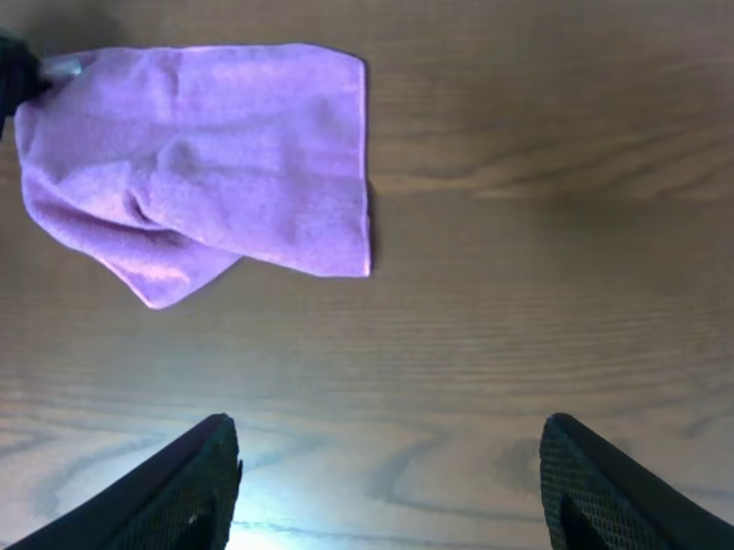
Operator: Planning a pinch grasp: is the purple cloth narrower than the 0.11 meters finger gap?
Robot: no
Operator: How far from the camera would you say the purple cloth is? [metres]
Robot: roughly 0.355 meters
